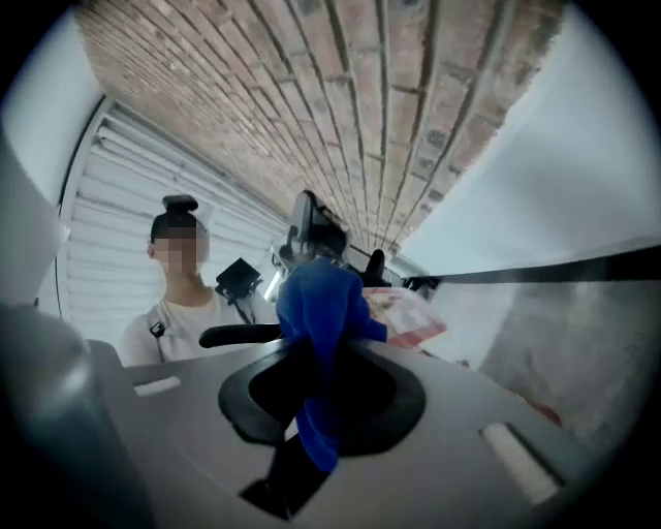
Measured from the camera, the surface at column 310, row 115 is 28.5 cm away.
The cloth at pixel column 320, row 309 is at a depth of 9.8 cm.
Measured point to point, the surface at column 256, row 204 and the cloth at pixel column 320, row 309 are 257.0 cm apart.
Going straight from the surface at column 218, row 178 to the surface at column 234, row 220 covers 99.5 cm.
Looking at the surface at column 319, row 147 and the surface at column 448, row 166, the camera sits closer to the surface at column 448, row 166.
